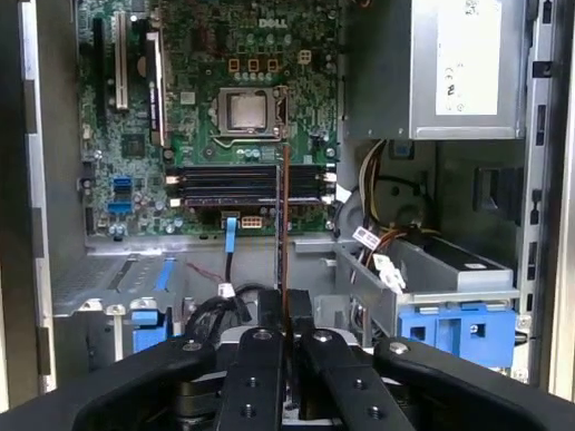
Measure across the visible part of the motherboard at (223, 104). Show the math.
Actual size ≈ 24.3 cm
Opposite edges: (81, 108), (337, 102)
Size in the image = √((337 − 81)² + (108 − 102)²) = 256 px
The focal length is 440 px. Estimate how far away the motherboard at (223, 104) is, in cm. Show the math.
Depth = focal length × actual size ÷ size in the image = 440 × 24.3 ÷ 256 = 41.8 cm
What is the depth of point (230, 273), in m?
0.46
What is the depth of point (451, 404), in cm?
9.3
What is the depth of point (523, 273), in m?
0.30
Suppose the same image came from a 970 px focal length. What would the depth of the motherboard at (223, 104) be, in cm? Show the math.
Depth = focal length × actual size ÷ size in the image = 970 × 24.3 ÷ 256 = 92.1 cm
